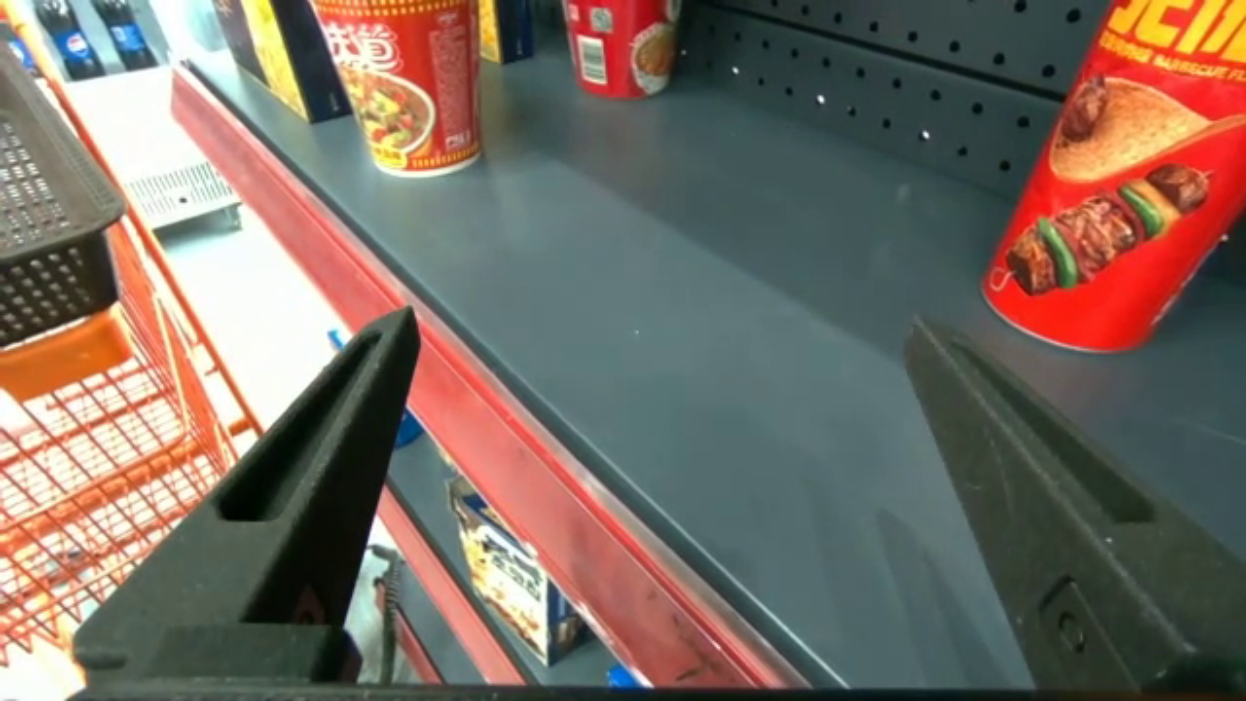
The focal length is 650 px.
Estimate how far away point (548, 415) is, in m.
0.251
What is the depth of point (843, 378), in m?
0.266
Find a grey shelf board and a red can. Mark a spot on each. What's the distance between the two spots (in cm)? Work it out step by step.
Grey shelf board: pixel (682, 259), depth ≈ 32.4 cm
Red can: pixel (403, 41), depth ≈ 32.6 cm
Offset in the image plane ≈ 17.9 cm
Depth offset = 32.6 - 32.4 = 0.2 cm
Total distance = √(offset in the image plane² + depth offset²) = √(17.9² + 0.2²) = 17.9 cm
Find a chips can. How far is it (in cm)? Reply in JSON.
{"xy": [1136, 193], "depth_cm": 23.0}
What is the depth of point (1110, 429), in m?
0.250
